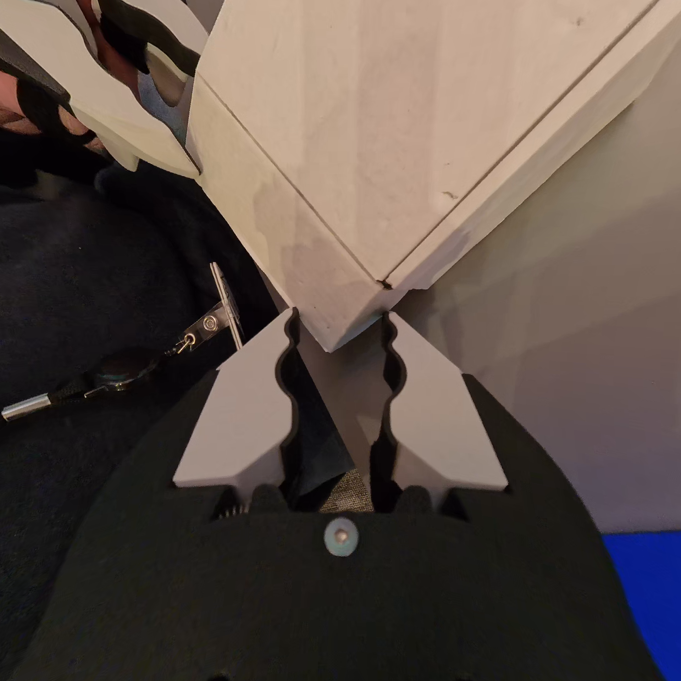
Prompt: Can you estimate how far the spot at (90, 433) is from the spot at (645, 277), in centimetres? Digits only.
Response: 26.7

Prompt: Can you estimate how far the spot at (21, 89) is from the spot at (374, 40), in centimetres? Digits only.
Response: 18.7

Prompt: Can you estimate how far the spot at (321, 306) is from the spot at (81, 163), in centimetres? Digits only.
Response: 41.0

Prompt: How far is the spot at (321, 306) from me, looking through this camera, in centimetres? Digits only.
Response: 14.1

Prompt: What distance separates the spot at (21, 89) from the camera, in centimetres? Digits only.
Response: 14.9

